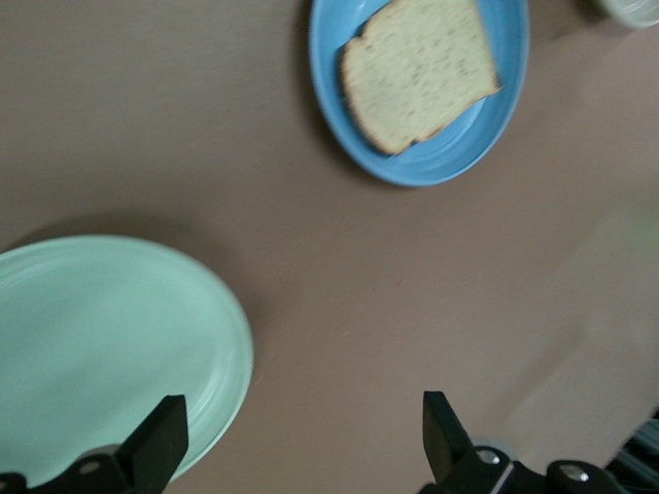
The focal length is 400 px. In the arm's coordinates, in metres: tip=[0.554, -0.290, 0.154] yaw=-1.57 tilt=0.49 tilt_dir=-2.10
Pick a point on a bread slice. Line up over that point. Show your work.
Bread slice: at (418, 67)
Where the gripper would land: (229, 273)
Gap right in the image ≈ 0.156 m
Gap up in the image ≈ 0.147 m
Image right, in the arm's axes = (cos(yaw), sin(yaw)) = (cos(-1.57), sin(-1.57)) = (0.001, -1.000)
Image up, in the arm's axes = (-sin(yaw), cos(yaw)) = (1.000, 0.001)
Move = gap right * image right + gap up * image up = 0.156 * (0.001, -1.000) + 0.147 * (1.000, 0.001) = (0.147, -0.156) m
Goal = tip + move = (0.554, -0.290) + (0.147, -0.156) = (0.701, -0.446) m
Length of the move = sqrt(0.147^2 + (-0.156)^2) = 0.214 m
Lined up before the move (within 0.02 m)? 0.214 >= 0.02, so no
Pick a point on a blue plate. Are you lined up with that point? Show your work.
Blue plate: at (453, 154)
Where the gripper would land: (229, 273)
Gap right in the image ≈ 0.198 m
Gap up in the image ≈ 0.078 m
Image right, in the arm's axes = (cos(yaw), sin(yaw)) = (cos(-1.57), sin(-1.57)) = (0.001, -1.000)
Image up, in the arm's axes = (-sin(yaw), cos(yaw)) = (1.000, 0.001)
Move = gap right * image right + gap up * image up = 0.198 * (0.001, -1.000) + 0.078 * (1.000, 0.001) = (0.078, -0.198) m
Goal = tip + move = (0.554, -0.290) + (0.078, -0.198) = (0.632, -0.488) m
Length of the move = sqrt(0.078^2 + (-0.198)^2) = 0.213 m
Lined up (within 0.02 m)? 0.213 >= 0.02, so no
